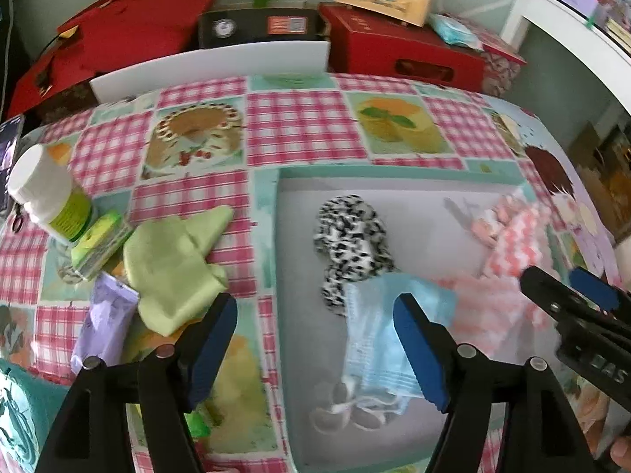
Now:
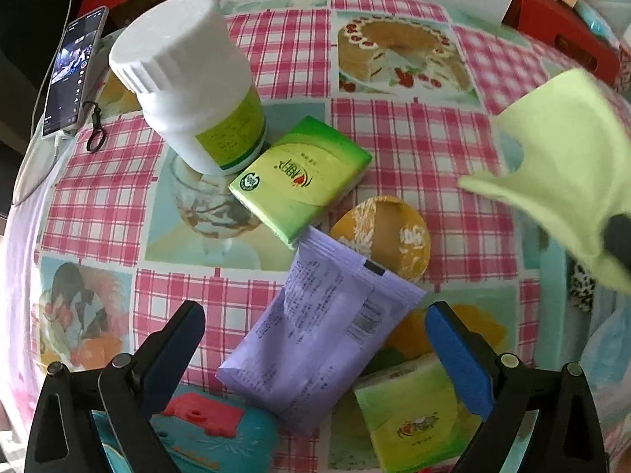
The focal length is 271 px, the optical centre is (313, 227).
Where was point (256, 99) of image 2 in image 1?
[84, 197]
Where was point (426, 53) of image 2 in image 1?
[211, 130]
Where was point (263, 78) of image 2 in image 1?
[102, 177]
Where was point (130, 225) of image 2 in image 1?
[34, 279]
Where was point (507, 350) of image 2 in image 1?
[254, 356]
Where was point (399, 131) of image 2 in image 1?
[170, 201]
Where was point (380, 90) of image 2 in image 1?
[165, 173]
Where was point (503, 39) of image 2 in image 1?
[302, 89]
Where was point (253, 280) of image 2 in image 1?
[85, 306]
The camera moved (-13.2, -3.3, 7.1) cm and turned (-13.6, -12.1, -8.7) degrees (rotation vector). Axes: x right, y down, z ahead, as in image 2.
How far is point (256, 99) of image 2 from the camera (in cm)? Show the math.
Match in image 1: (84, 197)
Lens distortion: too large to triangulate
Depth by eye ≈ 12.9 cm
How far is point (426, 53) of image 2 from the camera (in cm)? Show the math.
Match in image 1: (211, 130)
Lens distortion: too large to triangulate
Depth by eye ≈ 18.1 cm
